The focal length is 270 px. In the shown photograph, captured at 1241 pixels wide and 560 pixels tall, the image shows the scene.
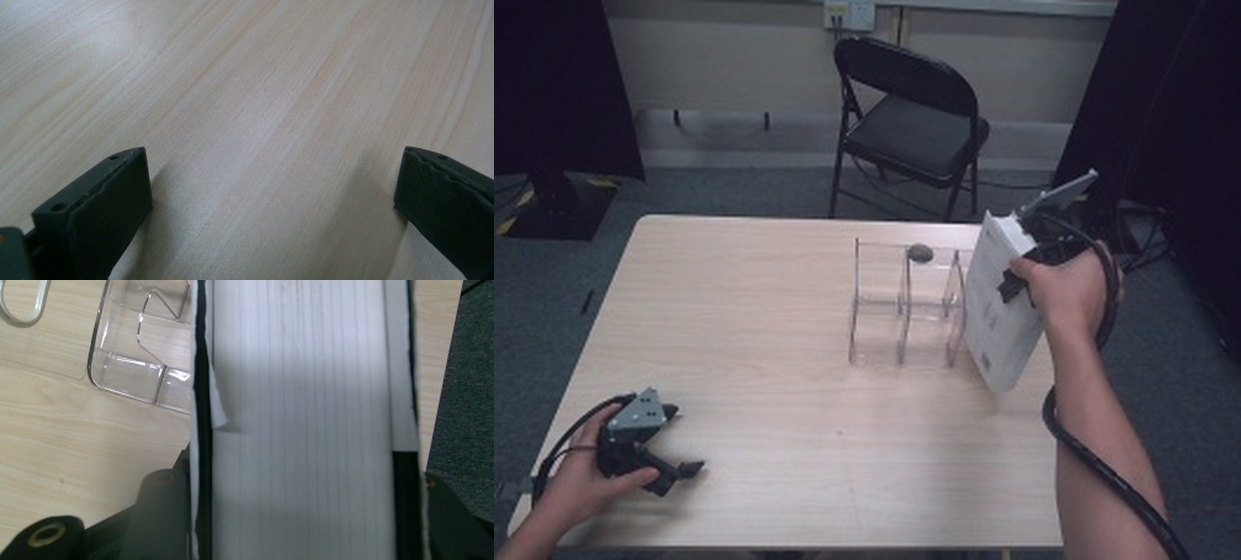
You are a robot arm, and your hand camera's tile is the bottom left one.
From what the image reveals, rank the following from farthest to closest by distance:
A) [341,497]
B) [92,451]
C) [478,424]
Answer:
[478,424], [92,451], [341,497]

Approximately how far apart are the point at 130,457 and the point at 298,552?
287 mm

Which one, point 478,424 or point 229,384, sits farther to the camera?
point 478,424

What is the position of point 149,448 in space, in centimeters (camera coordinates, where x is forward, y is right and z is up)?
(30.8, -11.1, -3.2)

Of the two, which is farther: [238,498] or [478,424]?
[478,424]

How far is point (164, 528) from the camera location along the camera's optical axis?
6.1 centimetres

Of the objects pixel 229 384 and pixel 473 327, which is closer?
pixel 229 384

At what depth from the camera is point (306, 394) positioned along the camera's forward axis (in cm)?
6.3

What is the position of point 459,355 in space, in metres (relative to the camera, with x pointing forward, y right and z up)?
(0.926, 0.751, 0.227)

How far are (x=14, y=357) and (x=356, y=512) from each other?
1.364 ft

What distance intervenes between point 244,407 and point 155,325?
289 mm

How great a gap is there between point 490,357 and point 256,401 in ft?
4.017

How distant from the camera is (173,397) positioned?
12.09 inches

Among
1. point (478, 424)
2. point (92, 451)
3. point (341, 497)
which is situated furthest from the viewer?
point (478, 424)

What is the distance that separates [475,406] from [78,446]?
1164 mm

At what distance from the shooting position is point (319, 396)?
62 millimetres

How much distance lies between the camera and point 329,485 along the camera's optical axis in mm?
62

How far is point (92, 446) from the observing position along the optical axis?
314 millimetres

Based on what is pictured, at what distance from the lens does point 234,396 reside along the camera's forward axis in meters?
0.064

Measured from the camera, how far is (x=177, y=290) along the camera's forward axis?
31.0 centimetres

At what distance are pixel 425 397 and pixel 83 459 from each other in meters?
0.392

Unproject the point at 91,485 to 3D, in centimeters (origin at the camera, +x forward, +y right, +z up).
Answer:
(31.3, -18.0, -7.6)

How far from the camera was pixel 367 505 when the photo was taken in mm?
60
